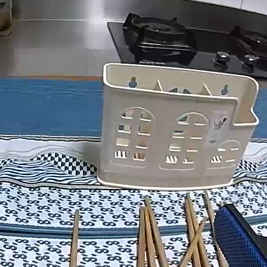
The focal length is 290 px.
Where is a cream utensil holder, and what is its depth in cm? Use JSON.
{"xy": [172, 130], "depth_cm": 30.9}
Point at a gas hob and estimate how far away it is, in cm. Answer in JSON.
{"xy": [207, 47], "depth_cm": 93.3}
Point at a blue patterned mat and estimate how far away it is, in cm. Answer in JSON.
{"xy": [11, 235], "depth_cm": 29.6}
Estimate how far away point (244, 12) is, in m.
1.071
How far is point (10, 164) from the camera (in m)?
0.379
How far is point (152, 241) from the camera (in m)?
0.295
